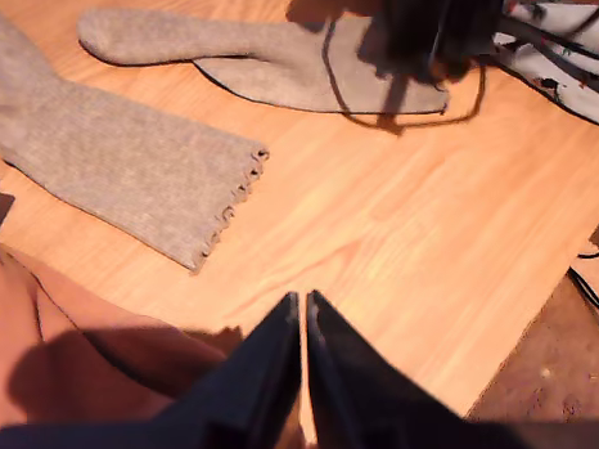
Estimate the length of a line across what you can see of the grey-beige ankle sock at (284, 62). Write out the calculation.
Actual size ≈ 20.1 cm
Endpoints: (97, 55), (405, 67)
Size in the image = √((405 - 97)² + (67 - 55)²) = 308 px
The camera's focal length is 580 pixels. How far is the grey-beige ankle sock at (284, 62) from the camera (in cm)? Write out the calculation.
Distance from the camera = focal length × actual size / size in the image = 580 × 20.1 / 308 = 37.9 cm
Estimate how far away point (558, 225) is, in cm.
34.9
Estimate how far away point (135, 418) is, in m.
0.243
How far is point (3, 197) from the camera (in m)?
0.320
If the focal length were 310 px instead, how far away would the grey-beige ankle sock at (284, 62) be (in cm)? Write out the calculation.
Distance from the camera = focal length × actual size / size in the image = 310 × 20.1 / 308 = 20.2 cm
